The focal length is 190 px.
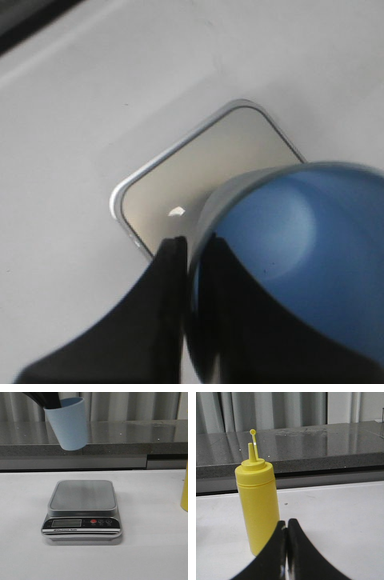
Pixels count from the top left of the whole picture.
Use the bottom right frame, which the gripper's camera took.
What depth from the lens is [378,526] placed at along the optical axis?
1.332ft

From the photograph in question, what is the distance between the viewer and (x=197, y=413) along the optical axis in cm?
108.6

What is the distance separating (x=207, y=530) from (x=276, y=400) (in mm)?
864

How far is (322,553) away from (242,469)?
20.5cm

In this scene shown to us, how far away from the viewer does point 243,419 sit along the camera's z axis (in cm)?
109.7

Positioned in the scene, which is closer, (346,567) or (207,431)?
(346,567)

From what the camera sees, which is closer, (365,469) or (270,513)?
(270,513)

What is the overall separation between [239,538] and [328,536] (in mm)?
182

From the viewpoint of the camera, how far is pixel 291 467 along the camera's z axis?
579mm

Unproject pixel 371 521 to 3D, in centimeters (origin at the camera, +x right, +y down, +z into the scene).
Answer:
(17.5, 7.6, 42.3)

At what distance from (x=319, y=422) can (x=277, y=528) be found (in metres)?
1.096

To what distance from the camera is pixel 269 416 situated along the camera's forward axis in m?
1.092

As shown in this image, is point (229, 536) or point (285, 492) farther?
point (285, 492)

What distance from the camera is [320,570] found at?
0.066 meters

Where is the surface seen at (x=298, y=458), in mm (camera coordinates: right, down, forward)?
(26, -81, 571)

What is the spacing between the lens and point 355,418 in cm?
109.1

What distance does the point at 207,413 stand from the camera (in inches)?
41.65
